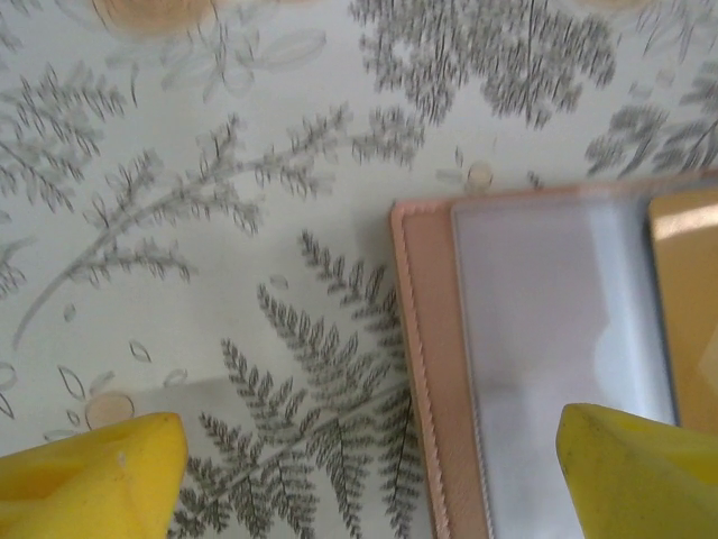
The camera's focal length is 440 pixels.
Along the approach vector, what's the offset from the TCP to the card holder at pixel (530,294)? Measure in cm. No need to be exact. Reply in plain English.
For the fingertips to be even with the card holder at pixel (530,294), the arm must advance 4 centimeters.
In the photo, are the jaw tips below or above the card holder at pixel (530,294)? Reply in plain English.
The jaw tips appear below the card holder at pixel (530,294) in the photo.
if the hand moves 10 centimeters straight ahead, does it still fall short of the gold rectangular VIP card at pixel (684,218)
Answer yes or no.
No.
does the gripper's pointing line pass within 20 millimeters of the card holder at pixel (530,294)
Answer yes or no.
No.
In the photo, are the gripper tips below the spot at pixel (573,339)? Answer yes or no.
Yes.
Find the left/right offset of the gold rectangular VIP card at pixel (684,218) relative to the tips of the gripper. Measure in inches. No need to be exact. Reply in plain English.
Relative to the jaws, the side-to-side position of the gold rectangular VIP card at pixel (684,218) is 4 inches to the right.
